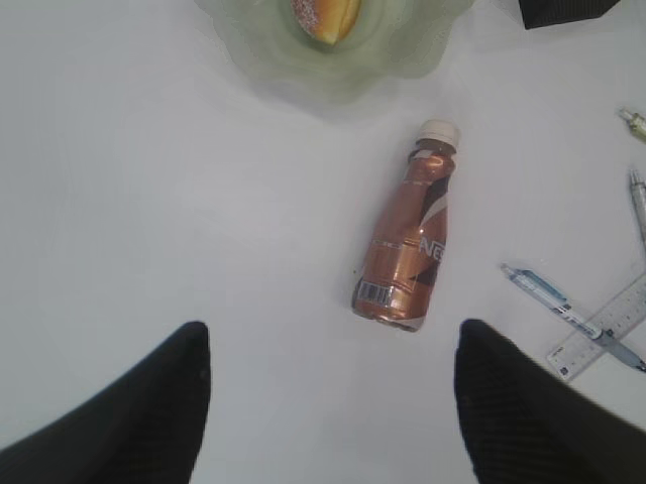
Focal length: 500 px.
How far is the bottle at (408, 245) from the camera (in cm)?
38.6
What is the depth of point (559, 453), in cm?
7.1
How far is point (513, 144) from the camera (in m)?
0.430
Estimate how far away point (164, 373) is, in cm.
9.2
